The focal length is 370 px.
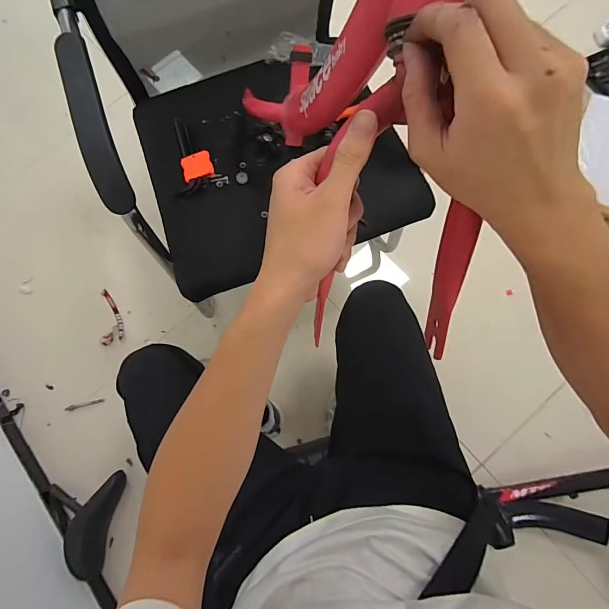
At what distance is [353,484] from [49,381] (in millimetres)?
953

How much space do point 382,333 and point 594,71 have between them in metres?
1.273

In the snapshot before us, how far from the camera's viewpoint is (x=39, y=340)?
1037 millimetres

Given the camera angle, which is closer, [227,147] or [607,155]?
[227,147]

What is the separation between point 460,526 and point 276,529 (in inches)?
8.75

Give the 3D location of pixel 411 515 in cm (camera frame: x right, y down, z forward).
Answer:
(12.6, 25.5, 49.1)

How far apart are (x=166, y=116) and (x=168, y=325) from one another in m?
0.614

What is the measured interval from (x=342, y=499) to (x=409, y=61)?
0.491m

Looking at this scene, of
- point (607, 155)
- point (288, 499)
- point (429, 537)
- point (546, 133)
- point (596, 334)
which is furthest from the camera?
point (607, 155)

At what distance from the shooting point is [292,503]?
0.505 meters

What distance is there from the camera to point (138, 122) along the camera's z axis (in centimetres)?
68.8

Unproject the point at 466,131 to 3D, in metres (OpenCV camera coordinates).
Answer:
(0.083, -0.091, 0.195)

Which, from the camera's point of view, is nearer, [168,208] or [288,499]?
[288,499]

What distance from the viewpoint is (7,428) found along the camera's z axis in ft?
3.137

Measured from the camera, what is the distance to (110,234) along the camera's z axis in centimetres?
101.9

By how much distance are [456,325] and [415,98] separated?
0.949 m

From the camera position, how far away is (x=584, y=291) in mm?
262

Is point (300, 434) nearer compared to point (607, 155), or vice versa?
point (300, 434)

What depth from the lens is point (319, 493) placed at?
50.8 centimetres

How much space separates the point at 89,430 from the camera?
3.236 feet

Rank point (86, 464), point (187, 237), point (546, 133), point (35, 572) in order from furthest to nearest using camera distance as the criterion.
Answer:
point (86, 464) → point (35, 572) → point (187, 237) → point (546, 133)

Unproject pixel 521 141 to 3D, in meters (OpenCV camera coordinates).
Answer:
(0.109, -0.084, 0.194)

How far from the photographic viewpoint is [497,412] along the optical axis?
1.039 meters
